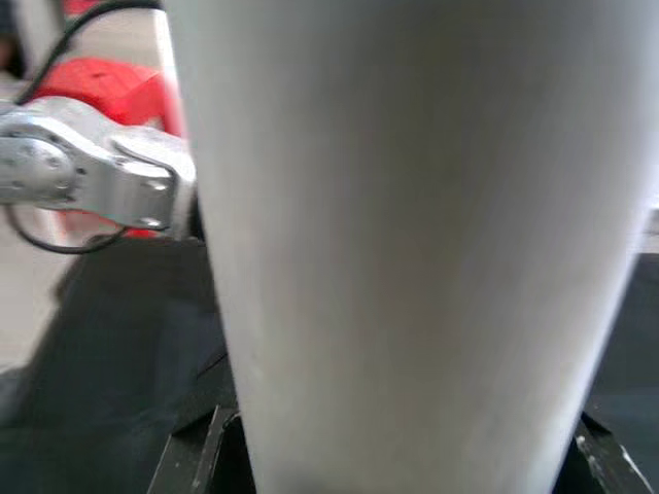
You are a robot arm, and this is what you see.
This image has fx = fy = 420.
Question: Find the depth of the spot at pixel column 602, row 205. I need it in cm. Return JSON.
Answer: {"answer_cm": 4.1}

Question: The spot at pixel column 460, row 345 and the spot at pixel column 202, row 417: which is further from the camera? Return JSON.
Answer: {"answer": "spot at pixel column 202, row 417"}

Question: What depth does the camera see the spot at pixel column 323, row 201 at, in cm? Return JSON.
Answer: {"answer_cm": 4.1}

Question: For this image, determine the depth of the spot at pixel column 223, row 300. I need it in cm. Return JSON.
Answer: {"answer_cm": 5.6}

Question: camera to the spot at pixel column 464, row 422 distance pls
I need it in cm. Return JSON.
Answer: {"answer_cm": 5.1}

Question: How far away from the viewer does the spot at pixel column 510, row 390 sit, in cm? Return JSON.
Answer: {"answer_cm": 4.9}

Question: Estimate the true distance between the spot at pixel column 460, row 345 and the spot at pixel column 323, row 201. I need it in cm. Return JSON.
Answer: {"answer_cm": 2.2}

